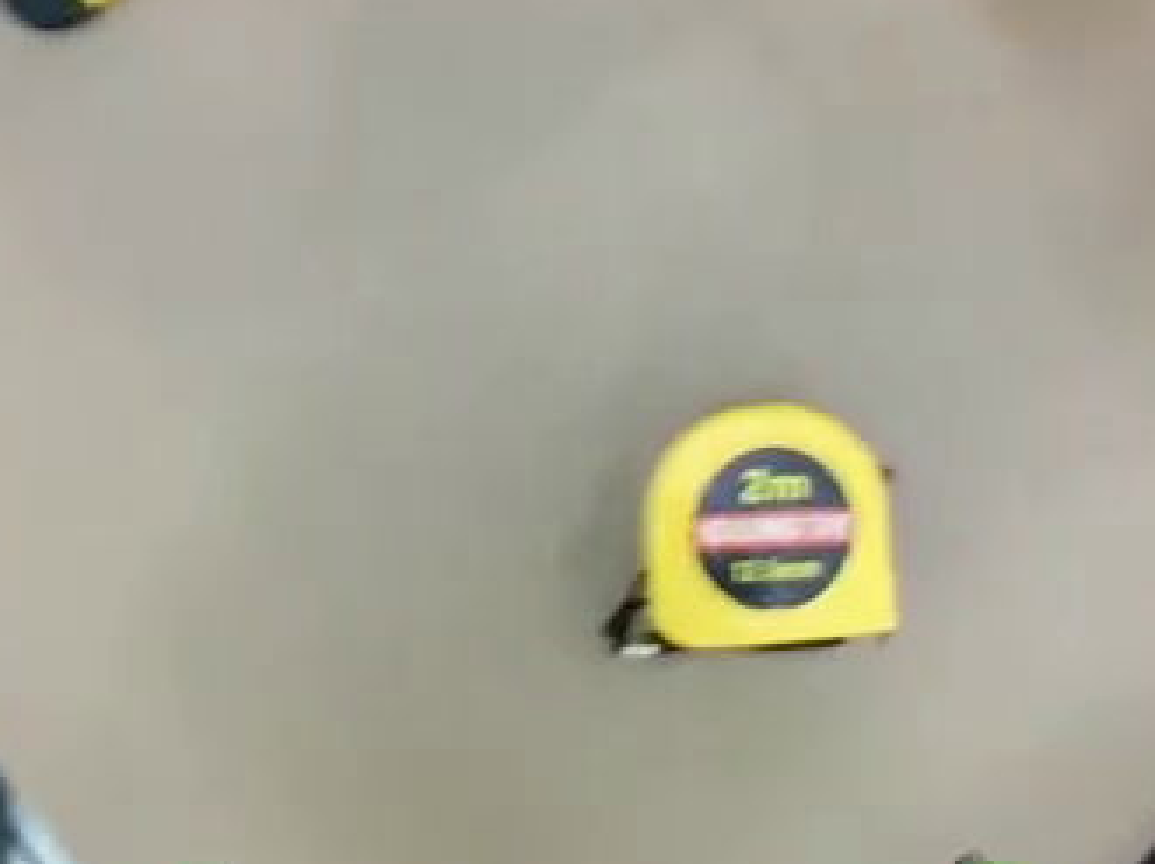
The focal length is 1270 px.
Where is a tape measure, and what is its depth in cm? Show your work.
Pixel: (771, 501)
Endpoints: (643, 533), (888, 519)
Span in pixels = √((888 - 643)² + (533 - 519)²) = 245 px
Actual span ≈ 5.9 cm
Depth = focal length × actual span / span in pixels = 1270 × 5.9 / 245 = 30.6 cm
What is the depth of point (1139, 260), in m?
0.313
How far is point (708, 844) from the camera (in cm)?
32.9
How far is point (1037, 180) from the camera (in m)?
0.311
